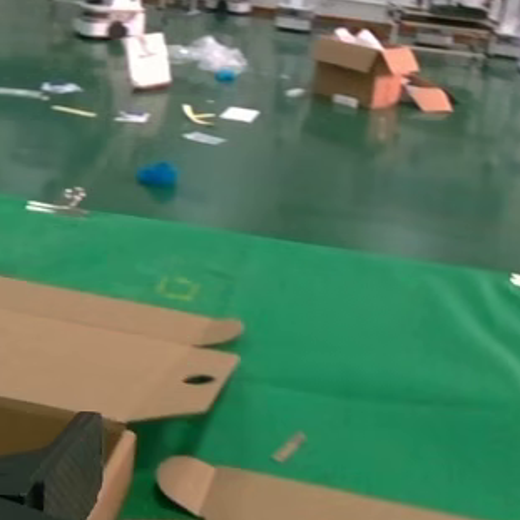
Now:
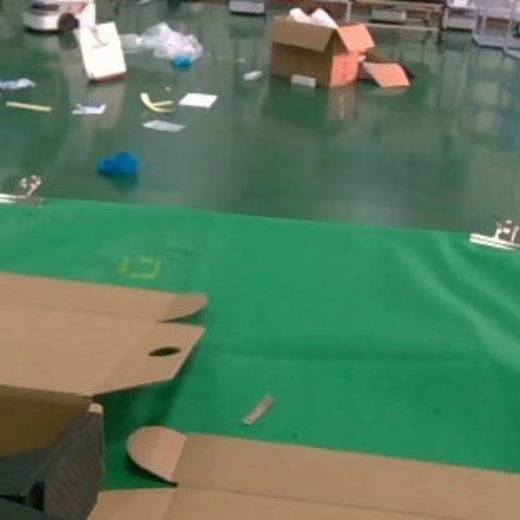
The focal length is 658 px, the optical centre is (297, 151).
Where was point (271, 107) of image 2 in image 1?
[312, 125]
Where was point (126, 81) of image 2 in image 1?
[170, 91]
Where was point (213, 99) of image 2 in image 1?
[254, 114]
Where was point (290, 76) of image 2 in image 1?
[331, 95]
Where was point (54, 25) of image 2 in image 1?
[103, 33]
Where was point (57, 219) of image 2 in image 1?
[99, 233]
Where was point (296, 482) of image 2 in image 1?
out of view
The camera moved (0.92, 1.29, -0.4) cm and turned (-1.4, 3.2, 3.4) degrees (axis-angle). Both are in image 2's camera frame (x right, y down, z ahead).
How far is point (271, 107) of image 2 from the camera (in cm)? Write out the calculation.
Match in image 1: (312, 125)
Lens distortion: small
Without the rotation = (312, 125) rotated by (1.4, -3.2, -3.4) degrees = (273, 109)
Shift in x = 273 - 271 = 2 px, too small to triangulate
Estimated depth ≈ 388.3 cm
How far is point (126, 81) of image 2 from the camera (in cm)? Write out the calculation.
Match in image 1: (170, 91)
Lens distortion: small
Without the rotation = (170, 91) rotated by (1.4, -3.2, -3.4) degrees = (127, 83)
Shift in y = 83 - 81 = 2 px, too small to triangulate
Estimated depth ≈ 415.7 cm
